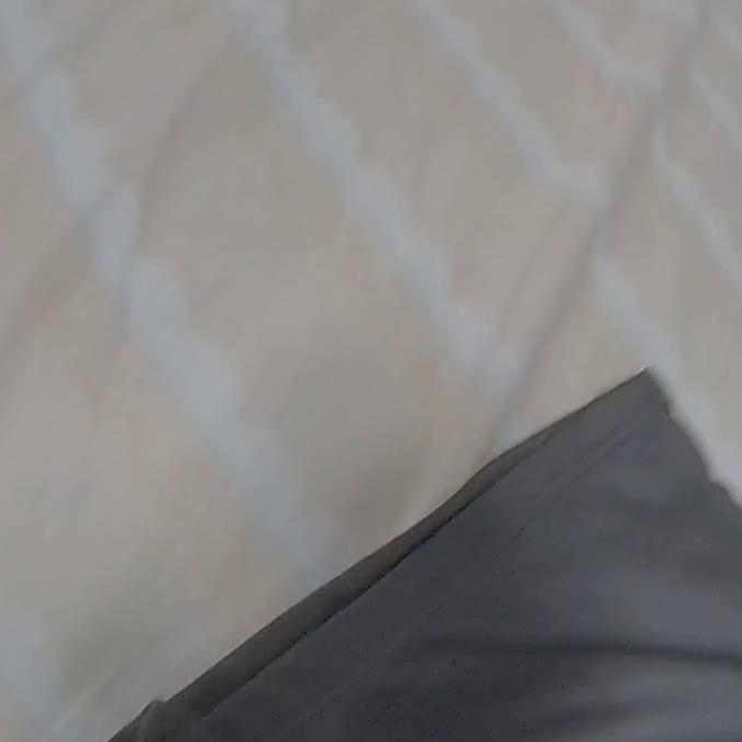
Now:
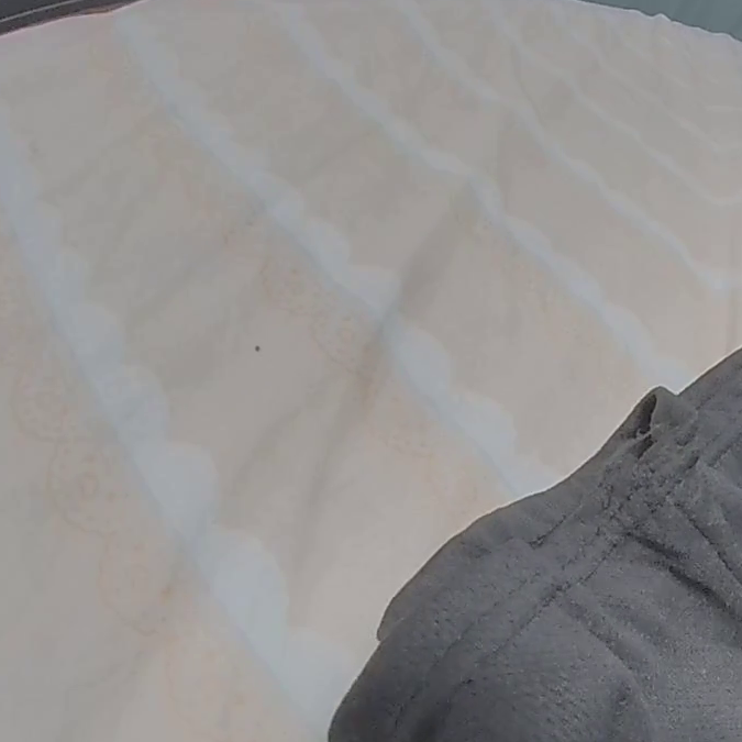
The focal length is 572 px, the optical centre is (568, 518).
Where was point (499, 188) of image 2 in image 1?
[147, 198]
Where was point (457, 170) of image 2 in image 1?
[93, 172]
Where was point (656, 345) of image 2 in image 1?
[301, 492]
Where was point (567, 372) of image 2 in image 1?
[142, 564]
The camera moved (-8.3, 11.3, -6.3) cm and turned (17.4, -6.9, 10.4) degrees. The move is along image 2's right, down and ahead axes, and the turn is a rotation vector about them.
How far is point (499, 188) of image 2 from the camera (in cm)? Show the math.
In image 1: (147, 198)
Lens distortion: too large to triangulate
Estimated depth ~ 22.0 cm
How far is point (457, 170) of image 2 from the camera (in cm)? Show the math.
In image 1: (93, 172)
Lens distortion: too large to triangulate
Estimated depth ~ 21.5 cm
